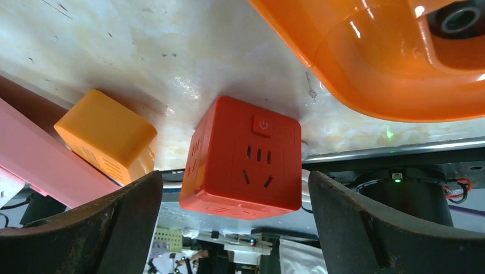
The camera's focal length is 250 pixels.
Which is nearer to bumping into the top border of the picture: the orange plastic shell at (x=372, y=63) or the red cube socket at (x=246, y=159)?
the orange plastic shell
A rangefinder aimed at the red cube socket at (x=246, y=159) accidentally measured the orange plastic shell at (x=372, y=63) instead. Is the resulting reading for the red cube socket at (x=246, y=159) too low or too high?
too low
To wedge a folded napkin into the gap between the orange plastic shell at (x=372, y=63) and the red cube socket at (x=246, y=159), which side of the orange plastic shell at (x=372, y=63) should it go against, from the camera's view: left or right?
left
False or true: from the camera, it is false that the orange plastic shell at (x=372, y=63) is right of the red cube socket at (x=246, y=159)?
false
